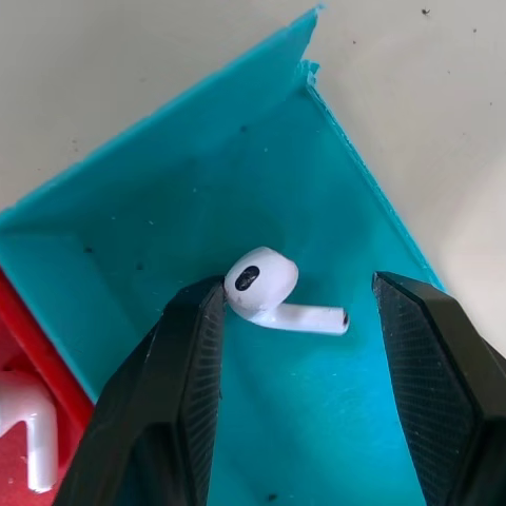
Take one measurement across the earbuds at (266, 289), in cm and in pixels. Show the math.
True size ~ 2.6 cm
Edges: (237, 262), (313, 332)
Apparent size = sqrt((313 - 237)**2 + (332 - 262)**2) = 103 px
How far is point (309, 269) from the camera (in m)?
0.11
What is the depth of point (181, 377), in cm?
6.3
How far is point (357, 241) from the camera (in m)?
0.11
